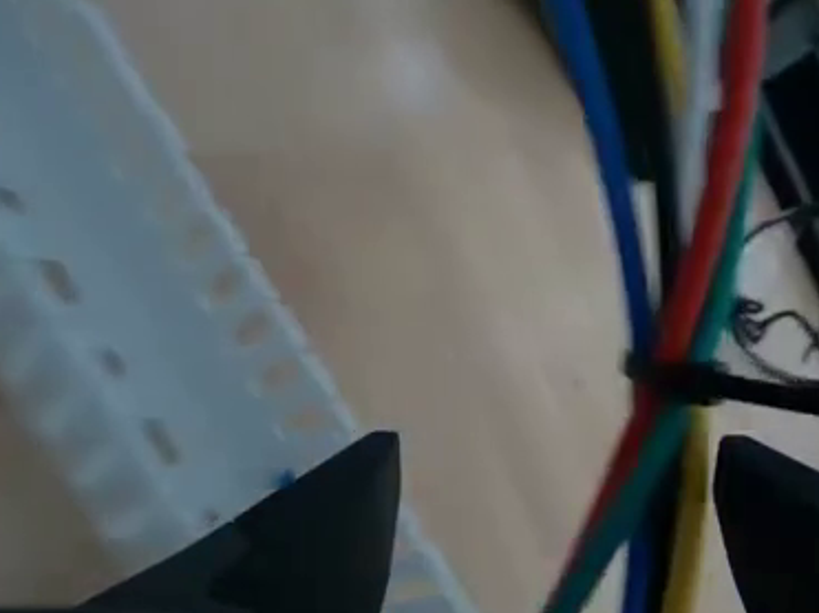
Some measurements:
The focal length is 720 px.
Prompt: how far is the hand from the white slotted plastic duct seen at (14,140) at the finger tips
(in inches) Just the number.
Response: 6.9

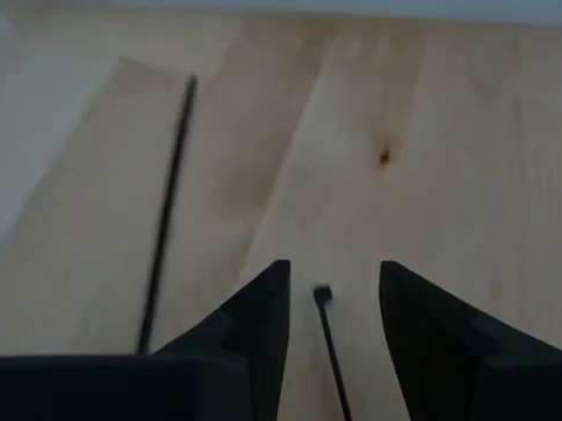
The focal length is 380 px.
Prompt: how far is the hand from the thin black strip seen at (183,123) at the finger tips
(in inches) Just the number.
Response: 3.8

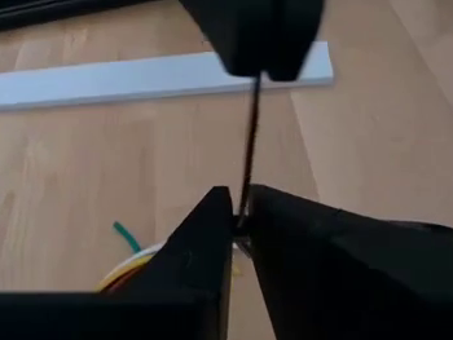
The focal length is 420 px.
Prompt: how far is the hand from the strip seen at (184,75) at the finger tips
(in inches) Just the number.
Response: 12.9

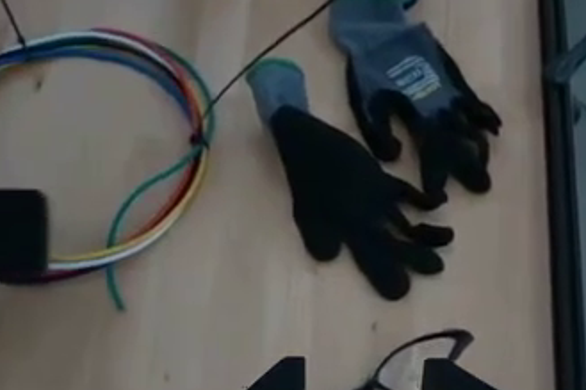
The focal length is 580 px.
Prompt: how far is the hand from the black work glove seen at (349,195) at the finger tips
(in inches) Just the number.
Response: 15.4

